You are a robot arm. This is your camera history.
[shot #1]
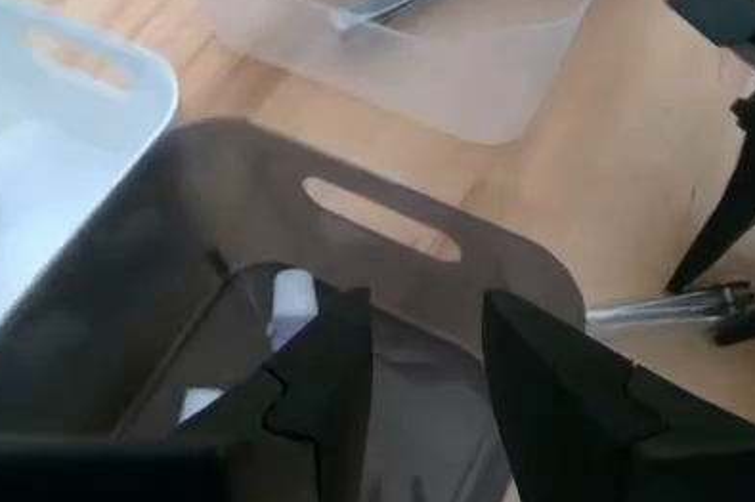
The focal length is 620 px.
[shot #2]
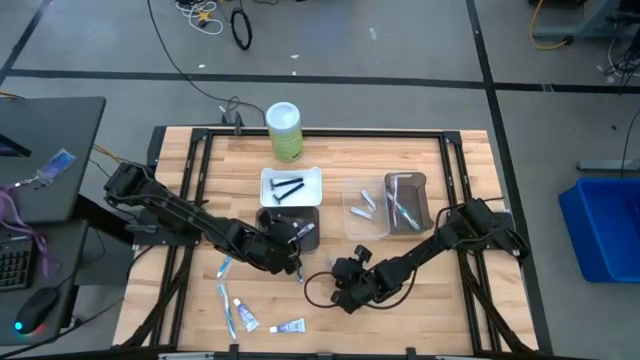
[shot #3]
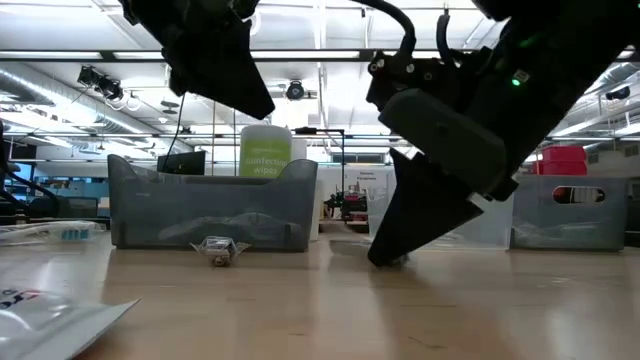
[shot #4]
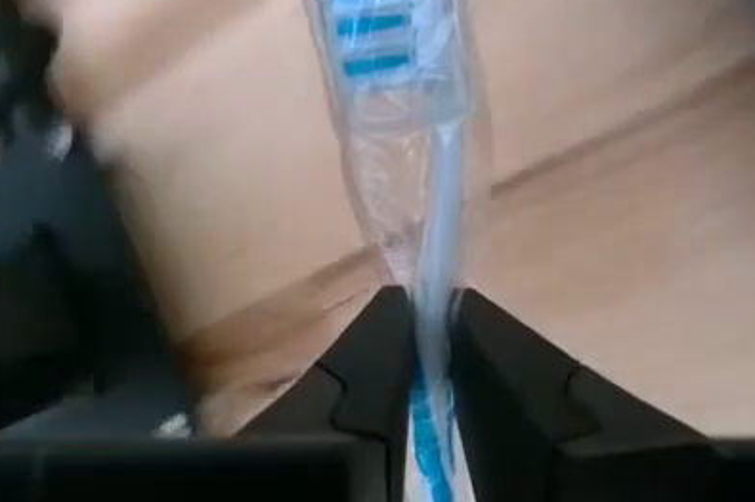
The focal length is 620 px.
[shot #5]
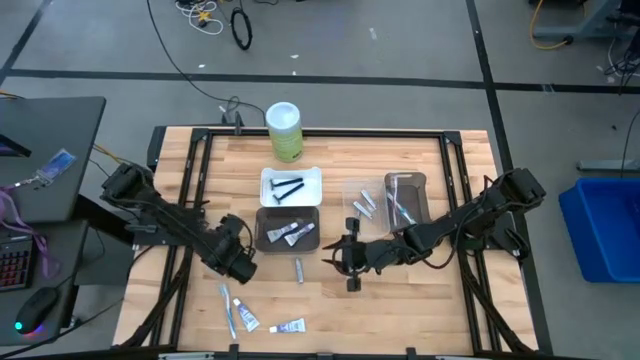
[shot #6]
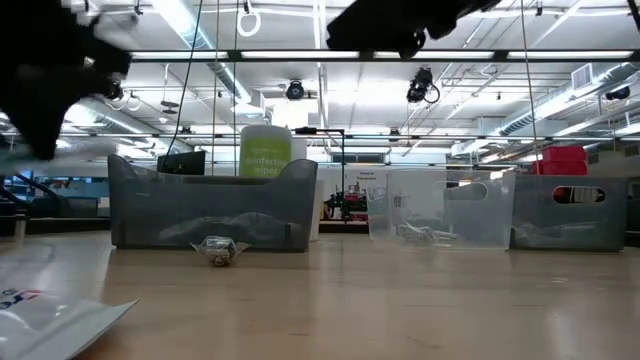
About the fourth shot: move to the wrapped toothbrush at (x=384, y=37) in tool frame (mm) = 8 left, 48 up and 16 forward
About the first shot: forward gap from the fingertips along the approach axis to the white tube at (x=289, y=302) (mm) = 110
